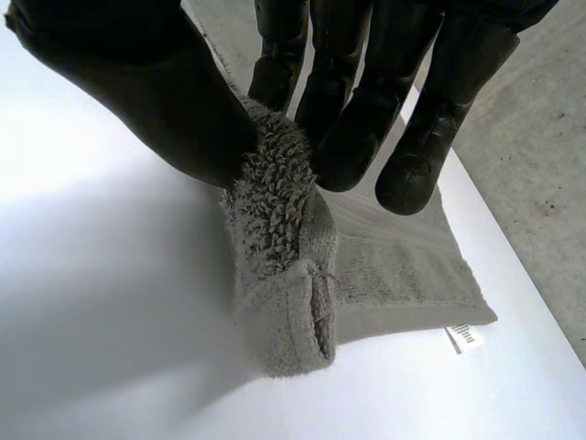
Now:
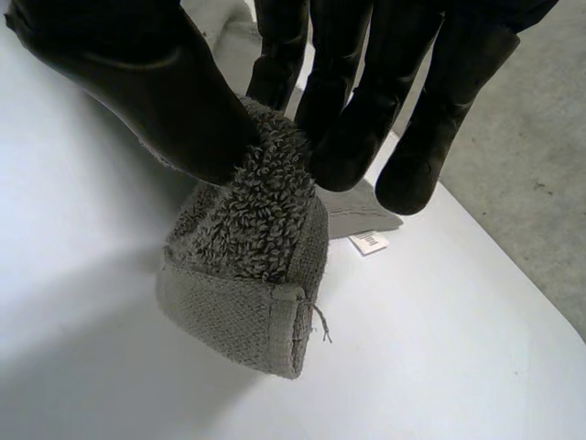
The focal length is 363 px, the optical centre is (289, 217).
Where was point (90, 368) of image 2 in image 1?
out of view
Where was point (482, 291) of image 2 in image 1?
out of view
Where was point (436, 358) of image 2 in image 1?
out of view
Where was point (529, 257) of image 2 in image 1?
out of view
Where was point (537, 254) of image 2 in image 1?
out of view
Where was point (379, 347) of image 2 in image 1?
out of view
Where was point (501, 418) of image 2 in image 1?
out of view
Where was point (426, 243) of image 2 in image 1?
[514, 367]
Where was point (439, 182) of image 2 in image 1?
[535, 287]
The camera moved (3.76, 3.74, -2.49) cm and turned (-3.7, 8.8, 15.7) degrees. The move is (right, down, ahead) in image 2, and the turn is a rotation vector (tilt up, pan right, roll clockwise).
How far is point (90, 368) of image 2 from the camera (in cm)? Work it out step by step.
Match in image 1: out of view, so can't triangulate
Depth by eye ≈ 14.5 cm
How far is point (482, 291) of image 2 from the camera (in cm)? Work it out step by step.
Match in image 1: out of view, so can't triangulate
Depth by eye ≈ 44.4 cm
